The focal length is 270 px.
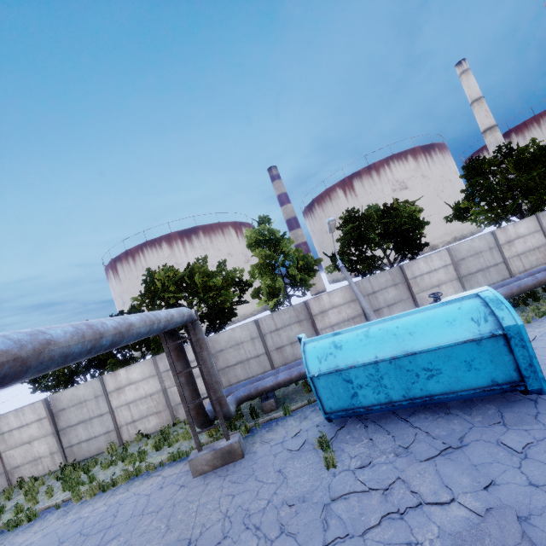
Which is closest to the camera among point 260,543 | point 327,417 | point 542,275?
point 260,543

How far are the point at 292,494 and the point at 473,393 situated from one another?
5154mm

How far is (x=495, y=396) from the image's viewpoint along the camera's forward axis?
24.6ft

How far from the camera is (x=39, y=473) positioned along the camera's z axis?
45.8 ft

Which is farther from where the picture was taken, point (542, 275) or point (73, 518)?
point (542, 275)

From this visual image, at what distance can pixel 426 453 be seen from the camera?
6324mm

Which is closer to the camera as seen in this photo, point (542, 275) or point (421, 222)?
point (542, 275)

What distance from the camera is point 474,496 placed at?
16.3 ft

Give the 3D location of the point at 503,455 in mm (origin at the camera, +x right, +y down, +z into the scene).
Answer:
(4748, 3748, 5617)

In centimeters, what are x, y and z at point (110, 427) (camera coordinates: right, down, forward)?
(-849, 809, 1426)

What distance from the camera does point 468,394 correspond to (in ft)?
22.8

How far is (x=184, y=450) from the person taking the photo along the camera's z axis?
10727 mm

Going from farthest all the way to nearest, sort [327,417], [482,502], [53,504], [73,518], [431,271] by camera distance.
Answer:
[431,271] → [53,504] → [73,518] → [327,417] → [482,502]

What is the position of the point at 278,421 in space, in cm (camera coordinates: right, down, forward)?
(22, 577, 1059)

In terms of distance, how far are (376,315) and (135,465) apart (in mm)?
12989

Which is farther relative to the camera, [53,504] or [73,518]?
[53,504]

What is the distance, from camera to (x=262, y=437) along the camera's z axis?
988 centimetres

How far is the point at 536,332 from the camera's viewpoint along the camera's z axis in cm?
1018

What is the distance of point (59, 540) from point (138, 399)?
6.38m

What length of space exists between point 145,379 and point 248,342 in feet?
19.0

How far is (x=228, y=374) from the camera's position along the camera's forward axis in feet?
47.9

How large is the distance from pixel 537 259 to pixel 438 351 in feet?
46.7

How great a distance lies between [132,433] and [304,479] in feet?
37.4
